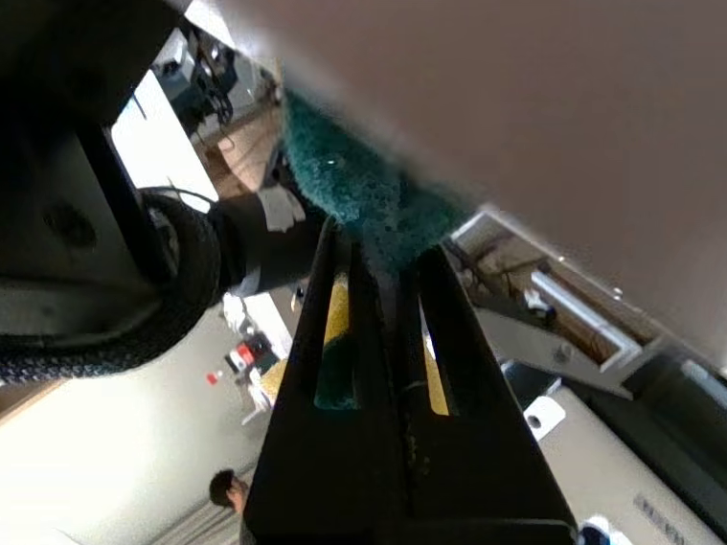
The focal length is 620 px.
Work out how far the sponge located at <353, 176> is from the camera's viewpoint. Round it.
It's roughly 4 inches from the lens.
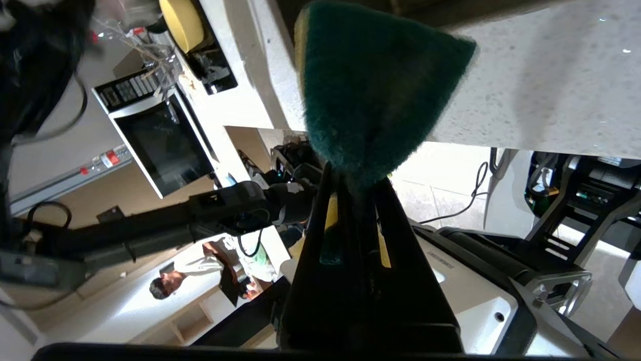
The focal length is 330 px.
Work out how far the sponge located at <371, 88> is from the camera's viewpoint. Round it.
It's roughly 4 inches from the lens.
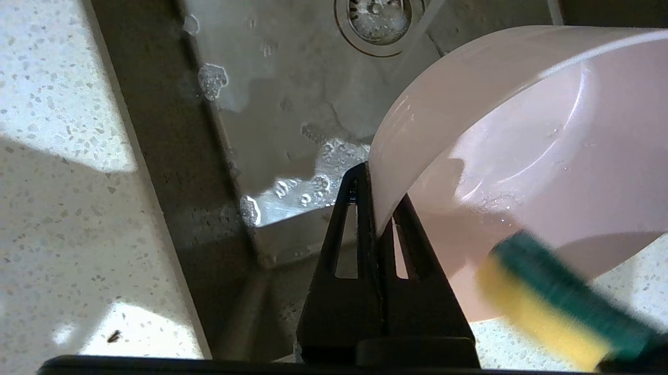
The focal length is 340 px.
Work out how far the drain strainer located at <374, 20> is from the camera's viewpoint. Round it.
It's roughly 17 inches from the lens.
